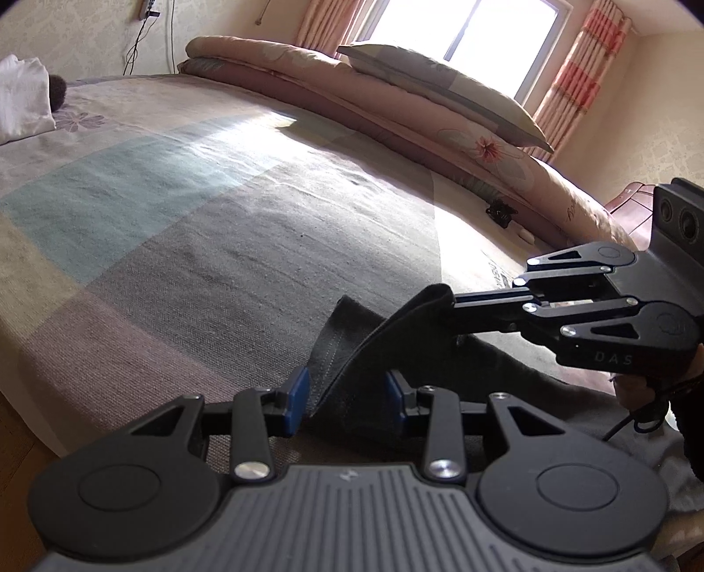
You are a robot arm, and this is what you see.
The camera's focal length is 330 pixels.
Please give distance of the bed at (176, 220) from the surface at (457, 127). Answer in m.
About 0.803 m

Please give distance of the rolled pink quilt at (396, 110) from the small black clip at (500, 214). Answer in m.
About 0.399 m

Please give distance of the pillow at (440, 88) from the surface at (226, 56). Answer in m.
About 0.688 m

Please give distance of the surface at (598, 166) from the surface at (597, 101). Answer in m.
About 0.580 m

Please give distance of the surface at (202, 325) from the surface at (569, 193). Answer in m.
About 1.045 m

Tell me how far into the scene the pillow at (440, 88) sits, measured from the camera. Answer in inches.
About 31.0 in

